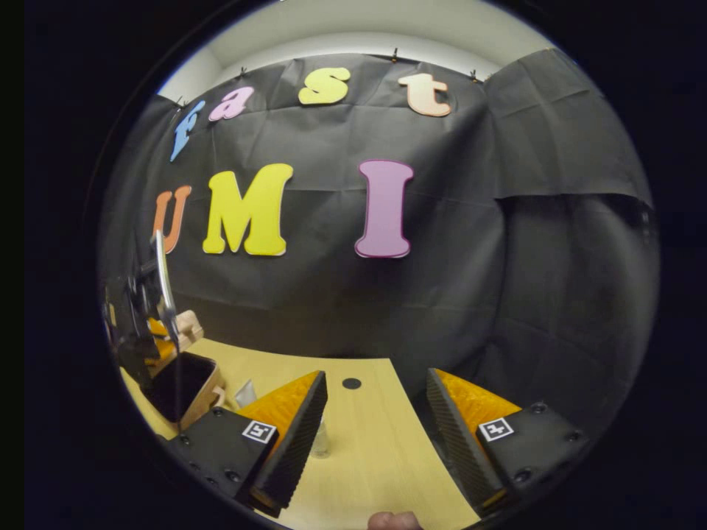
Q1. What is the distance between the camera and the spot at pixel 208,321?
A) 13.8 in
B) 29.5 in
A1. B)

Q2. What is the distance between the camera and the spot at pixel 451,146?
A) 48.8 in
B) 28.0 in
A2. B)

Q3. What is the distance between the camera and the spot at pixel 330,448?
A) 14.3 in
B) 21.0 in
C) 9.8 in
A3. A)

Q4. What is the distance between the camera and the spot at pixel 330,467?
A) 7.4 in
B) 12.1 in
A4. B)

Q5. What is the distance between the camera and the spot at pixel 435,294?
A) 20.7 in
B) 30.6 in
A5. B)

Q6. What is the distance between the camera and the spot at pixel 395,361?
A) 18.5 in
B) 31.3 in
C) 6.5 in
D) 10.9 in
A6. B)

